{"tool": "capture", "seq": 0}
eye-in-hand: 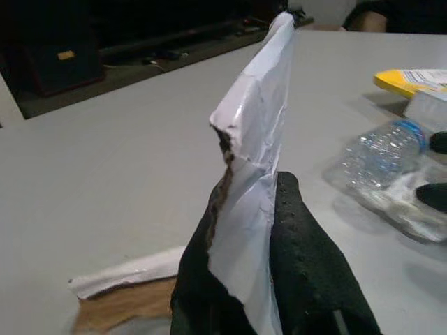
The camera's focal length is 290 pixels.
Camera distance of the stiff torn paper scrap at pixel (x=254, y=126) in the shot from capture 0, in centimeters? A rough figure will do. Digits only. 7
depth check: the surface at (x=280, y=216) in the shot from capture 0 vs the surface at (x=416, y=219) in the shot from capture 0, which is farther surface at (x=416, y=219) in the shot from capture 0
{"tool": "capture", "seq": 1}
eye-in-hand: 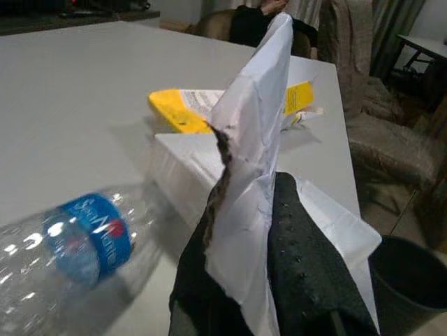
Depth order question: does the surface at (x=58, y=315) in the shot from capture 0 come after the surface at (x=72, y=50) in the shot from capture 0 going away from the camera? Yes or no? No
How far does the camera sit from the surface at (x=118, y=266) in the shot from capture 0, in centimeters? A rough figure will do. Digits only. 21
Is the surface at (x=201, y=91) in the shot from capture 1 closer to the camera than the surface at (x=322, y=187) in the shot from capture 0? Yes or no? No
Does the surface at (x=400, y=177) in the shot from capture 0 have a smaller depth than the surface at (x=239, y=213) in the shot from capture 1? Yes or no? No
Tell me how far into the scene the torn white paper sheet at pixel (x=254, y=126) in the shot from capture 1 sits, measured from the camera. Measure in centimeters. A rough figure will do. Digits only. 7
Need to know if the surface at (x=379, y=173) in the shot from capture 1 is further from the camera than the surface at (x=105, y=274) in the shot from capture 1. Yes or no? Yes
